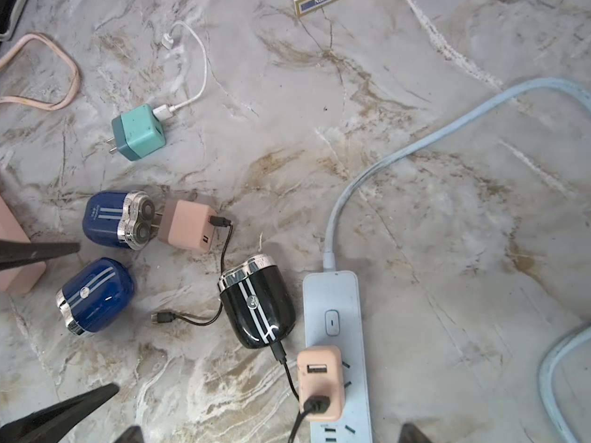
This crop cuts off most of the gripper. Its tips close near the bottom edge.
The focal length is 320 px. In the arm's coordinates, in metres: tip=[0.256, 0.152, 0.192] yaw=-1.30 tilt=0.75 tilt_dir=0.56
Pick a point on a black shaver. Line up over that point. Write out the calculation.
Black shaver: at (256, 307)
Where the gripper would land: (315, 395)
Gap right in the image ~ -0.052 m
Gap up in the image ~ 0.055 m
Image right, in the arm's axes = (cos(yaw), sin(yaw)) = (cos(-1.30), sin(-1.30)) = (0.267, -0.964)
Image up, in the arm's axes = (-sin(yaw), cos(yaw)) = (0.964, 0.267)
Move = gap right * image right + gap up * image up = -0.052 * (0.267, -0.964) + 0.055 * (0.964, 0.267) = (0.039, 0.065) m
New position = tip + move = (0.256, 0.152) + (0.039, 0.065) = (0.295, 0.217) m
Distance to move = sqrt(0.039**2 + 0.065**2) = 0.076 m
Lined up to begin with (within 0.02 m)? 0.076 >= 0.02, so no
